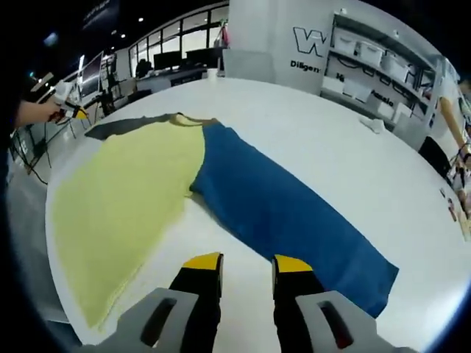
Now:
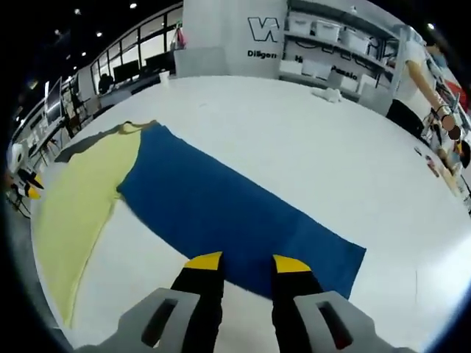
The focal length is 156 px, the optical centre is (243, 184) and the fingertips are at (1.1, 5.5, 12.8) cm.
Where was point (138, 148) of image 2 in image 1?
[204, 145]
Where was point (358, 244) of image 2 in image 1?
[392, 264]
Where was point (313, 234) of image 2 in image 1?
[366, 253]
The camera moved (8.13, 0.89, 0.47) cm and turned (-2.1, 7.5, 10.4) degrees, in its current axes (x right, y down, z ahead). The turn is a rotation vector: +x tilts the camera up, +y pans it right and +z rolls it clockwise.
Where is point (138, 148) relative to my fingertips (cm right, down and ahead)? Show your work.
Match in image 1: (204, 145)
Lens distortion: too large to triangulate
Estimated depth ≈ 24.0 cm
Right of the camera ≈ -19.9 cm
Down from the camera ≈ -6.8 cm
Offset = (right, down, depth) − fingertips = (-19.9, -6.8, 24.0) − (1.1, 5.5, 12.8) = (-21.0, -12.3, 11.2) cm
Between the fingers? no
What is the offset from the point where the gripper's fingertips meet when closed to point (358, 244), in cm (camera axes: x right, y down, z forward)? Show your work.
Match in image 1: (392, 264)
Lens distortion: too large to triangulate
Estimated depth ≈ 13.3 cm
Right of the camera ≈ 13.0 cm
Down from the camera ≈ 6.9 cm
Offset = (right, down, depth) − fingertips = (13.0, 6.9, 13.3) − (1.1, 5.5, 12.8) = (11.9, 1.4, 0.5) cm
Between the fingers? no
